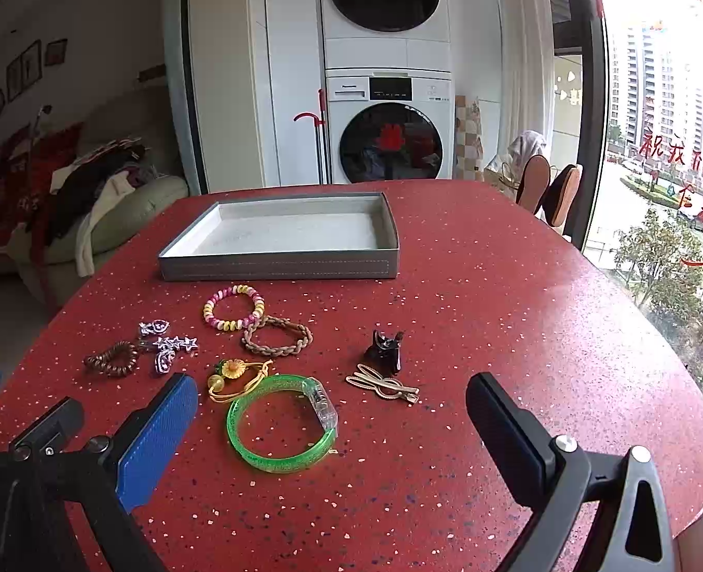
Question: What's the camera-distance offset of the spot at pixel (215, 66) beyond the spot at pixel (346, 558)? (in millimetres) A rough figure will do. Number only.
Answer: 821

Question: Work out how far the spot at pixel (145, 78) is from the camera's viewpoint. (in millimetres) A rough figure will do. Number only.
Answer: 1508

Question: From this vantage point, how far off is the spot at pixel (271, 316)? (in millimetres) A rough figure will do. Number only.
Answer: 301

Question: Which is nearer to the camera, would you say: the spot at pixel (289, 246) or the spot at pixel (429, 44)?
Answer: spot at pixel (289, 246)

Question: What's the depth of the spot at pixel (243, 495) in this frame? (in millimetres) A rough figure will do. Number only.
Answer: 154

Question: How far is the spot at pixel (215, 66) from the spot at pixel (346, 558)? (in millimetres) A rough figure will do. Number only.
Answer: 1396

